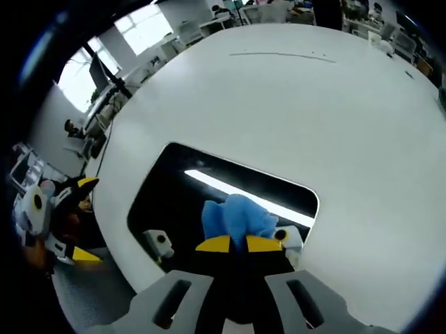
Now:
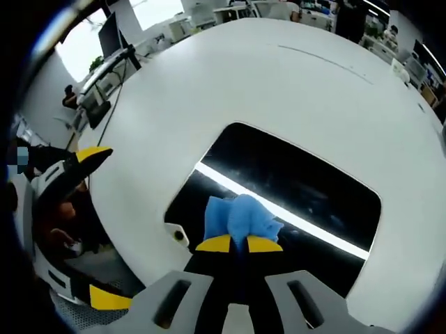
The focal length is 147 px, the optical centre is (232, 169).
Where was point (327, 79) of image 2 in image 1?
[269, 75]
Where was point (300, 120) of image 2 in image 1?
[221, 128]
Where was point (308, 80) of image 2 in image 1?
[245, 83]
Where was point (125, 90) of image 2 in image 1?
[117, 121]
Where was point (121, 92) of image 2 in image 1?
[114, 123]
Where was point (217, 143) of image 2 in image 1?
[158, 163]
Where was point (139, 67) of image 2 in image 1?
[130, 96]
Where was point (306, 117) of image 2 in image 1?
[228, 124]
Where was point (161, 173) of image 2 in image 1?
[130, 189]
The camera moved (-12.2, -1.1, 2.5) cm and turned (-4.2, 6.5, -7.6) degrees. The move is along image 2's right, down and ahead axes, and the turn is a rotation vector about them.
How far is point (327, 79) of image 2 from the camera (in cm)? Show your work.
In image 1: (269, 75)
Lens distortion: too large to triangulate
Depth ≈ 21.1 cm
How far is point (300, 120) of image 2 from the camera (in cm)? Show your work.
In image 1: (221, 128)
Lens distortion: too large to triangulate
Depth ≈ 17.7 cm
